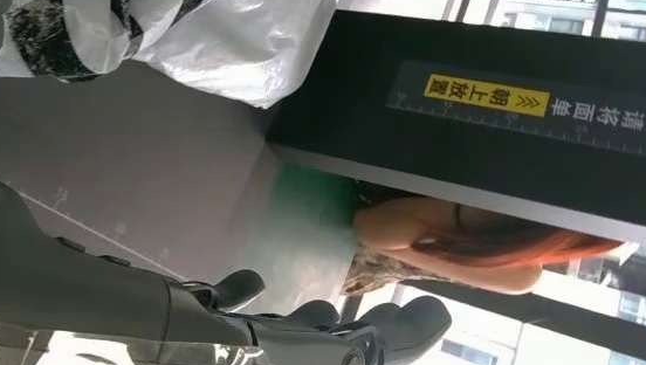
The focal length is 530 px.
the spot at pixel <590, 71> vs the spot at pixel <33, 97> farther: the spot at pixel <590, 71>
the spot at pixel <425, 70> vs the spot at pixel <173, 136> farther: the spot at pixel <425, 70>
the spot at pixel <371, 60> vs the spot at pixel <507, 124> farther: the spot at pixel <371, 60>
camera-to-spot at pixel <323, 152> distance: 0.34 m
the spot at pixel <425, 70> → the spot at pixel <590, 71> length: 0.10 m
